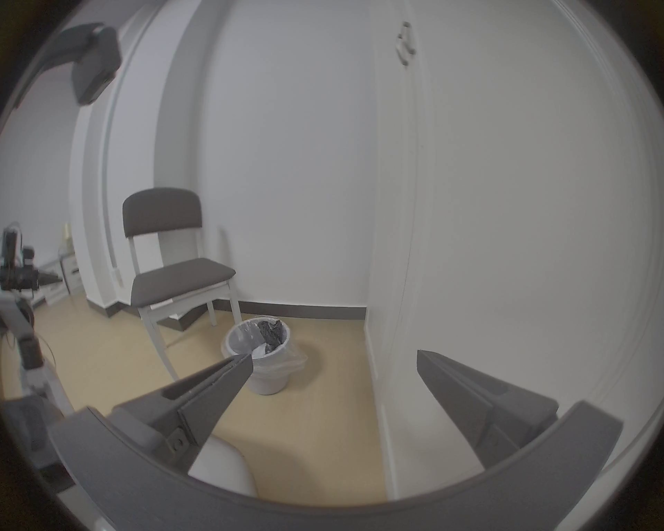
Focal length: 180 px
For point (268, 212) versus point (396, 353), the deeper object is point (268, 212).
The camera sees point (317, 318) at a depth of 110.1 cm.
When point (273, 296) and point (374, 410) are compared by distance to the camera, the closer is point (374, 410).
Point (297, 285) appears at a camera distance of 104.1 cm.
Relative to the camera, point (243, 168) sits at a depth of 83.8 cm.
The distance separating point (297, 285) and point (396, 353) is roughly 75.0 cm.
